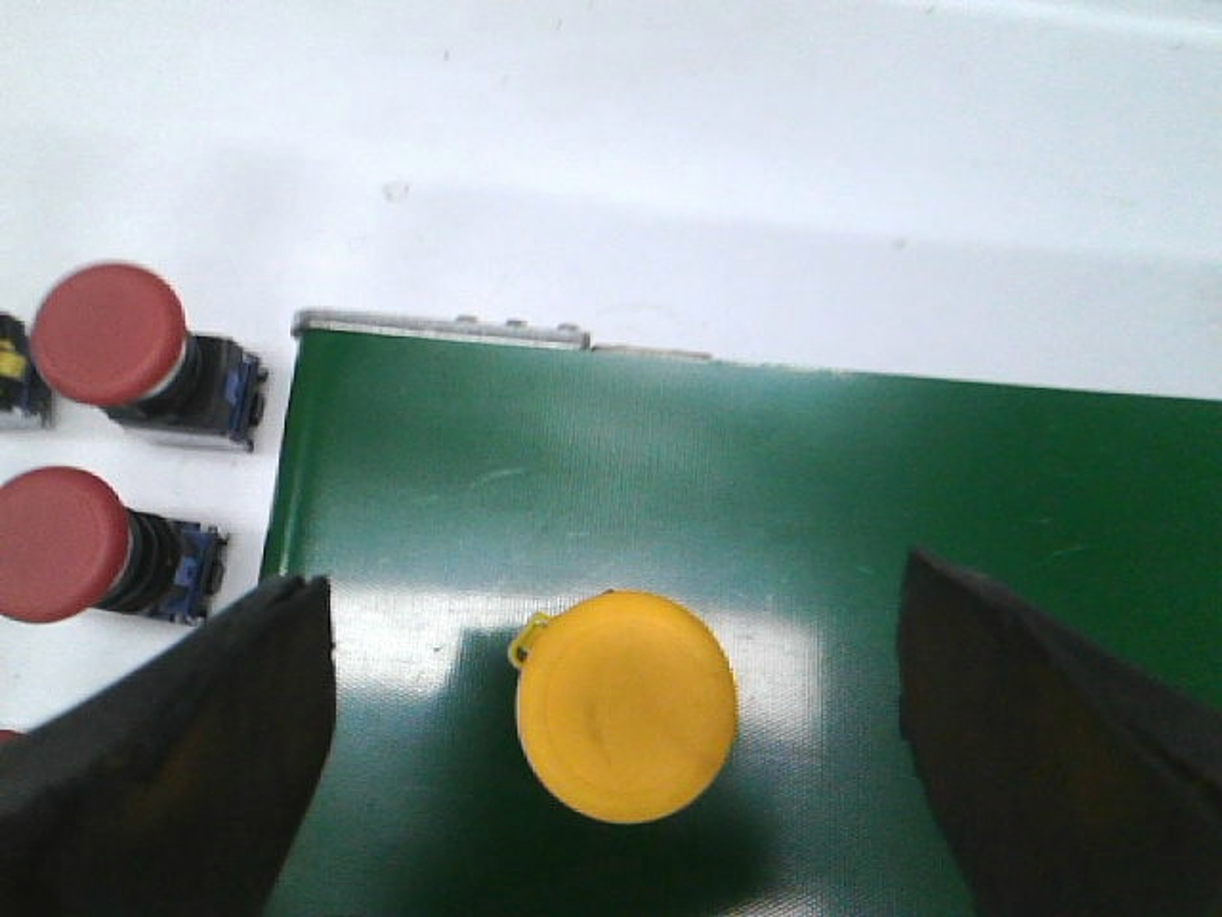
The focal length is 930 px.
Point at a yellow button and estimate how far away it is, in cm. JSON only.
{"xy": [623, 707], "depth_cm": 14.2}
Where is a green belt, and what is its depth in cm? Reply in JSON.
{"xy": [860, 495], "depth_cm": 24.1}
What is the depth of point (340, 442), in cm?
24.0
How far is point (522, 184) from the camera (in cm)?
33.2
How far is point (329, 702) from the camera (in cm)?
10.4
